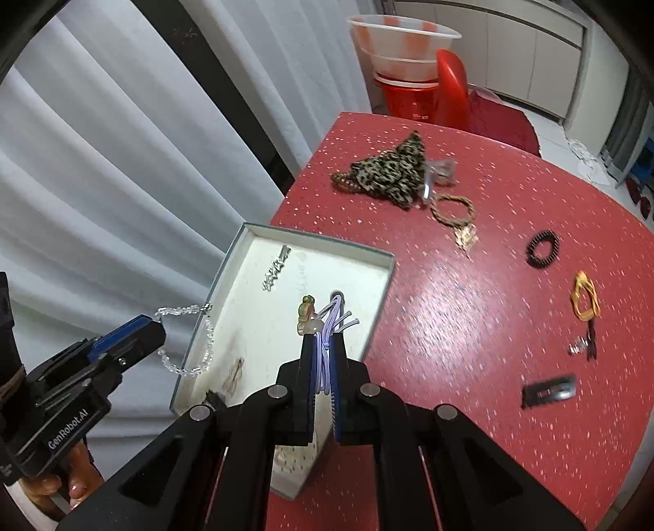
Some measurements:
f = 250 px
**What's the z-distance of the spot at pixel [369, 72] from the camera?**
approx. 83.0 cm

**Give me the range from the camera to the spot at pixel [378, 98].**
approx. 99.9 cm

**Could you work out the distance between the spot at pixel [322, 201] and the spot at pixel [162, 288]?**
approx. 32.2 cm

**Could you estimate how far the spot at pixel [500, 253] is from the camera?**
approx. 24.6 cm

**Guess how far the spot at pixel [322, 201] is from the lens.**
approx. 34.8 cm

